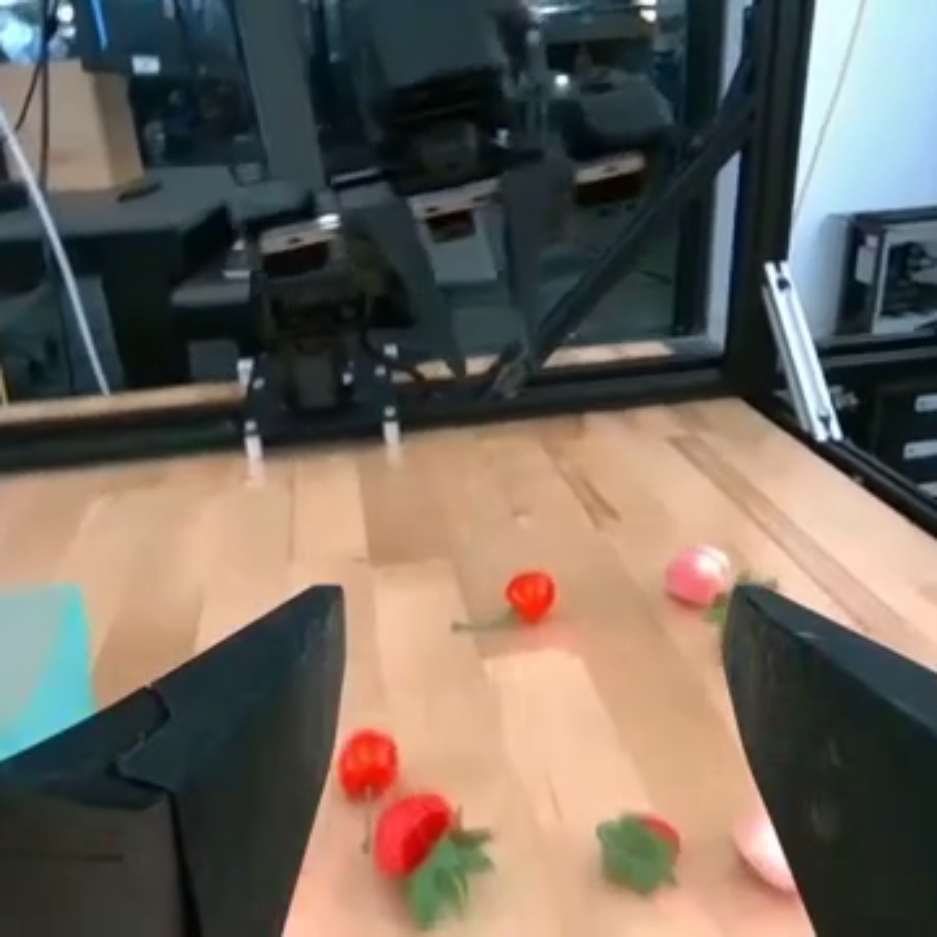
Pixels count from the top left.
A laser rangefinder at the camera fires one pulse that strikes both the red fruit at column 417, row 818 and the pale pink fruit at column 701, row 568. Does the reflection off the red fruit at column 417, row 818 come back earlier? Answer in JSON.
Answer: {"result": "yes"}
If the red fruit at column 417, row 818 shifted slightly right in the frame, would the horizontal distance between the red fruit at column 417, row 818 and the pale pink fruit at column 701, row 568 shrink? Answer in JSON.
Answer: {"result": "yes"}
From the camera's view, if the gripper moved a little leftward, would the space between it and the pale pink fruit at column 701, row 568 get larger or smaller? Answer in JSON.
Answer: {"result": "larger"}
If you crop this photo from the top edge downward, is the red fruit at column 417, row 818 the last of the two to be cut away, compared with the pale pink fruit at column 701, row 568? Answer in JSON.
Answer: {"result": "yes"}
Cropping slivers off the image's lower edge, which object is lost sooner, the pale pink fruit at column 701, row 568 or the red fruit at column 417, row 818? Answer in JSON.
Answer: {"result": "the red fruit"}
